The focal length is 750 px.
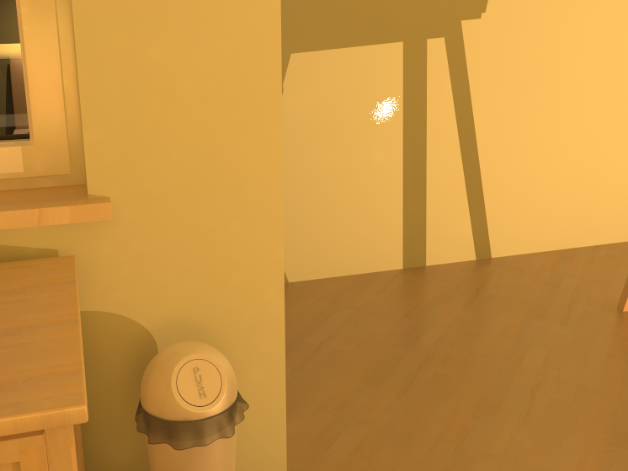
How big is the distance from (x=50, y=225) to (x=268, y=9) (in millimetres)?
696

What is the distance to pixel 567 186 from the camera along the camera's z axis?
381cm

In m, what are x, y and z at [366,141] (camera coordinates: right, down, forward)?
(0.24, -0.42, 3.38)

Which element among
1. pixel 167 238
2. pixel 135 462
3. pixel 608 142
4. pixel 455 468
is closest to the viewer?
pixel 167 238

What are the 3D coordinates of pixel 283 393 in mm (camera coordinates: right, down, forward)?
(-82, 414, 1989)

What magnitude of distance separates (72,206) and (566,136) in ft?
9.14

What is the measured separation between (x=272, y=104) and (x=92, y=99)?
412mm

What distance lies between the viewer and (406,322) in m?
3.06

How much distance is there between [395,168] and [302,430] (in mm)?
1527

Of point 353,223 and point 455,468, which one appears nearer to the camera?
point 455,468

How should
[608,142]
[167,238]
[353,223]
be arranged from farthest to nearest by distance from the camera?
[608,142] > [353,223] > [167,238]

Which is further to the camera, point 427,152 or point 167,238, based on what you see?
point 427,152

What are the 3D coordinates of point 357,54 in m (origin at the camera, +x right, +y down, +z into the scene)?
(0.19, -0.79, 3.25)

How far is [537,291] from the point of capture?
3373 millimetres

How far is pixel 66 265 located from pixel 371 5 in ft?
6.81

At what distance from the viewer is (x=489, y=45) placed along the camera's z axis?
3.44m

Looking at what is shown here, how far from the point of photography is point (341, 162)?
133 inches

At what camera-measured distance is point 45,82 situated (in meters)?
1.69

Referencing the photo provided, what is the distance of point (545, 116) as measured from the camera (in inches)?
144

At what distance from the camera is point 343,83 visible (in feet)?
10.7

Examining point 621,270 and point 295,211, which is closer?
point 295,211

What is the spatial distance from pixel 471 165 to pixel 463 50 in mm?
546

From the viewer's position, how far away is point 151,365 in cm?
164
